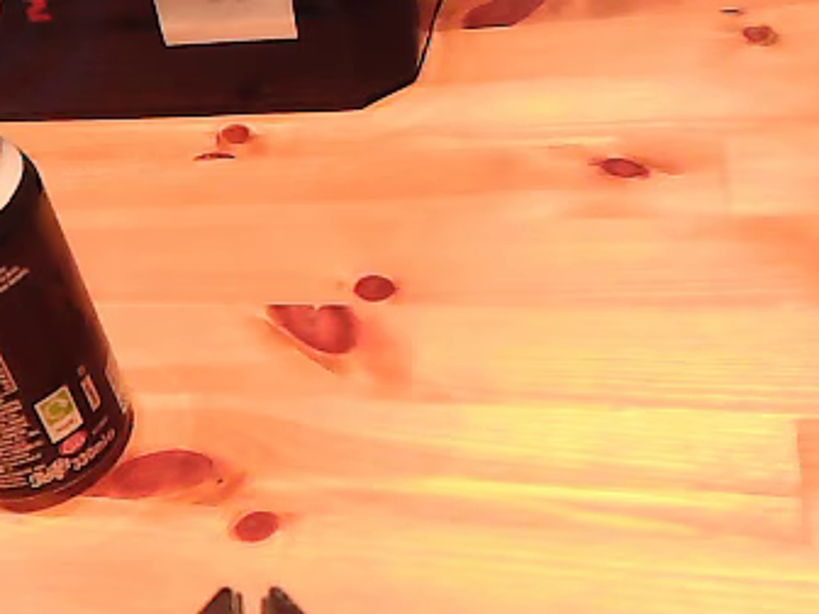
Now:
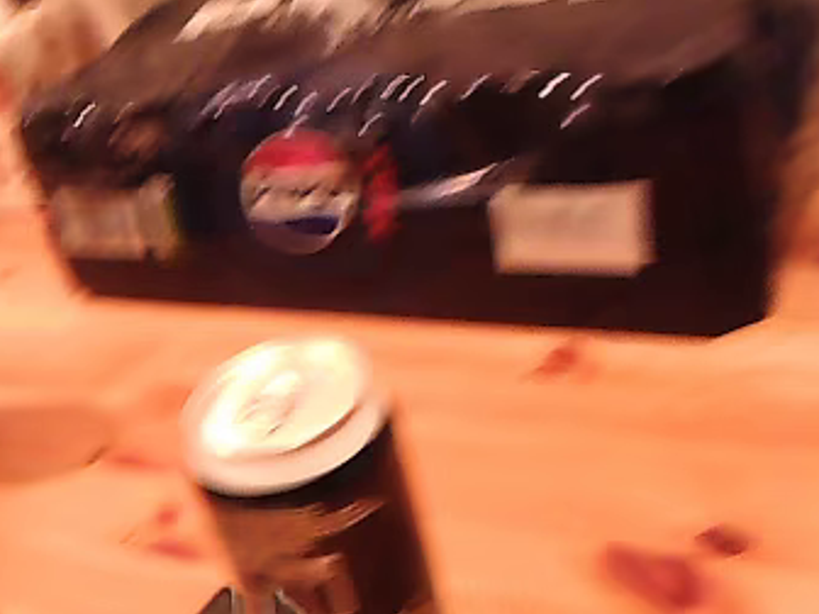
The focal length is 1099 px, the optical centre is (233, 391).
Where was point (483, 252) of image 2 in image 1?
[144, 28]
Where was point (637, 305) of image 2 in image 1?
[294, 77]
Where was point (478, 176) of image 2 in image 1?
out of view
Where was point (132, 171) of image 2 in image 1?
out of view
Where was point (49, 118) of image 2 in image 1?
out of view
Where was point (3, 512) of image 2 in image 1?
out of view
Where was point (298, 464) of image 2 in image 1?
out of view
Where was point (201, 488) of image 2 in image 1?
out of view
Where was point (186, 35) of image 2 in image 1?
out of view
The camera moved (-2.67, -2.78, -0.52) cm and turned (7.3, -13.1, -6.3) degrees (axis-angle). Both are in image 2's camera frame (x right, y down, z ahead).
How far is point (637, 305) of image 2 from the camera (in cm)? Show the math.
In image 1: (294, 77)
Lens distortion: small
Corrected for the turn = (294, 77) rotated by (-7.3, 13.1, 6.3) degrees = (576, 237)
Disparity in y = 237 - 305 = -68 px
Pixels from centre = 237 - 391 = -154 px
Depth = (focal length · move down - pixels from centre · move ahead) / disparity = (1099 · (-2.78) - (-154) · (-0.52)) / (-68) = (-3055.22 - 80.08) / (-68) = -3135.3 / (-68) = 46.1 cm
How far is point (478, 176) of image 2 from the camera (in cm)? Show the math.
In image 1: out of view, so can't triangulate
Depth by eye ≈ 47.0 cm
